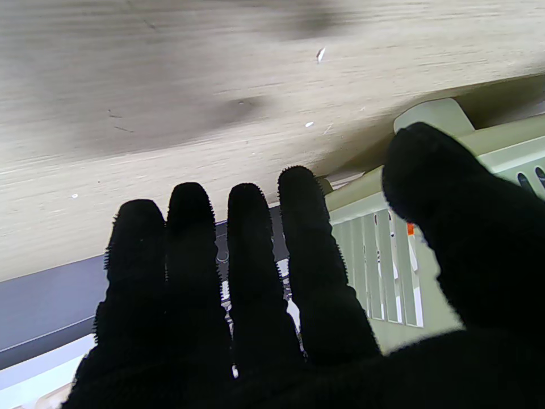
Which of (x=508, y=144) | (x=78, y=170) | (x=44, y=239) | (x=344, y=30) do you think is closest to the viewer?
(x=344, y=30)

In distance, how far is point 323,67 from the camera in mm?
141

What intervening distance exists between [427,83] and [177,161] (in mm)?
166

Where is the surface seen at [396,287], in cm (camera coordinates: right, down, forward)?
(10.3, 6.9, 26.9)

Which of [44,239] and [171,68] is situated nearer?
[171,68]

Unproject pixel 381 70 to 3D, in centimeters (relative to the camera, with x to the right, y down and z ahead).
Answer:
(5.5, -6.8, 16.2)

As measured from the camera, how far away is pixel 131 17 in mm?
78

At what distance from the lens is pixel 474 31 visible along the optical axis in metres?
0.156

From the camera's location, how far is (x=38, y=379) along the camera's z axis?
0.444m

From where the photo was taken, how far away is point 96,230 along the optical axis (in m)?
0.305

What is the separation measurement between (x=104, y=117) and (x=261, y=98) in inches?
2.77

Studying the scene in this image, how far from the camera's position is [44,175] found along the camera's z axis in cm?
14.8

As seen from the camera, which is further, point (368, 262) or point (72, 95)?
point (368, 262)

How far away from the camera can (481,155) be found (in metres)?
0.209

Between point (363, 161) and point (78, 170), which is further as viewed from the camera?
point (363, 161)

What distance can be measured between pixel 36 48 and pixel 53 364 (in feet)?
1.826

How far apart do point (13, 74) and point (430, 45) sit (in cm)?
17.1

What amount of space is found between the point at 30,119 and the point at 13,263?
344 millimetres

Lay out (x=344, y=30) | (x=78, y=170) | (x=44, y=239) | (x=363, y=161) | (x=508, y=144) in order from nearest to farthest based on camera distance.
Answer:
(x=344, y=30) < (x=78, y=170) < (x=508, y=144) < (x=44, y=239) < (x=363, y=161)

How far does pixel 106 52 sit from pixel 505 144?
0.244 meters

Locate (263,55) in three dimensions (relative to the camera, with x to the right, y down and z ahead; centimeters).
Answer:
(-0.4, -5.6, 11.5)

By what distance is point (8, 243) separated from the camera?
248 millimetres

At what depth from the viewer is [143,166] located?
0.596 feet
